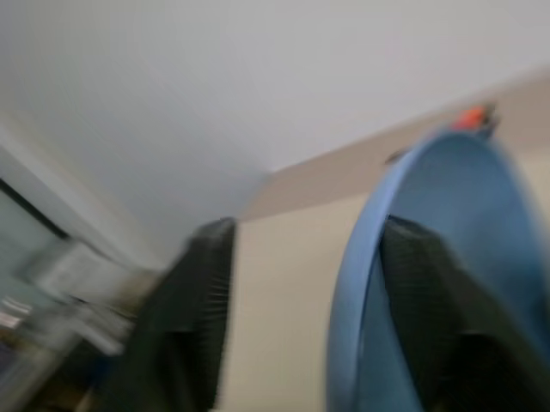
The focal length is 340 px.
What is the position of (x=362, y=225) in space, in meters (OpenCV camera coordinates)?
(0.026, 0.006, 0.097)

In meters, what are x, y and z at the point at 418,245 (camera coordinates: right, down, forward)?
(0.033, 0.009, 0.076)

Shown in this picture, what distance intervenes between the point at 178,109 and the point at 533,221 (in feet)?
2.795

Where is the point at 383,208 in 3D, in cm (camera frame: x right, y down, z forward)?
(3.2, 0.1, 9.6)

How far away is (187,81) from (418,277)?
0.848 metres

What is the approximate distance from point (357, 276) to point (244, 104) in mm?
761

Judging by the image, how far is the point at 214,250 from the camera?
0.255ft

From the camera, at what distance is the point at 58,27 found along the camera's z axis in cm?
88.2

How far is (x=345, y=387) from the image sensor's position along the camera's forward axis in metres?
0.077

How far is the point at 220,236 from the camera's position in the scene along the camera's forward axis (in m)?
0.083

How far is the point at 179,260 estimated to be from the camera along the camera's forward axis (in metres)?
0.075

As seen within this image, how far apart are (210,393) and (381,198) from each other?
0.224ft

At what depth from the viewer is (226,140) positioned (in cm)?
89.4

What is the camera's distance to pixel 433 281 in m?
0.069

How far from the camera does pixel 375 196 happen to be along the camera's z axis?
0.341 ft

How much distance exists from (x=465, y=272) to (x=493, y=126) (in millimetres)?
489

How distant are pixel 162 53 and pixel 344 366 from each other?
87.3 centimetres

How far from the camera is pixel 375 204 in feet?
0.328
